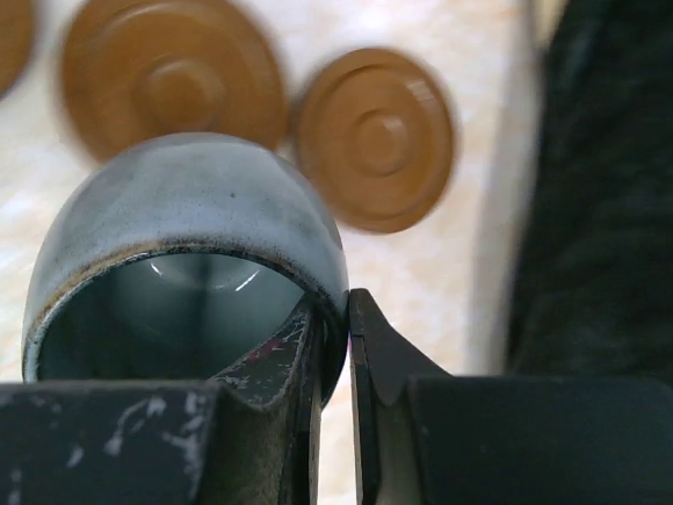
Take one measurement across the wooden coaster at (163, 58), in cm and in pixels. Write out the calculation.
Real size ≈ 9.8 cm
Opposite edges: (62, 72), (274, 58)
Size in the image = √((274 - 62)² + (72 - 58)²) = 212 px
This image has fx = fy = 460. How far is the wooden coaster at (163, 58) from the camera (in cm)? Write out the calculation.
Depth = focal length · real size / size in the image = 460 · 9.8 / 212 = 21.3 cm
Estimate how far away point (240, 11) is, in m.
0.228
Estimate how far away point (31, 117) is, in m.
0.205
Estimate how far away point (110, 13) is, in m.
0.204
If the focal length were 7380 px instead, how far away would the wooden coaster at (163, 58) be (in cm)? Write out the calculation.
Depth = focal length · real size / size in the image = 7380 · 9.8 / 212 = 341.2 cm
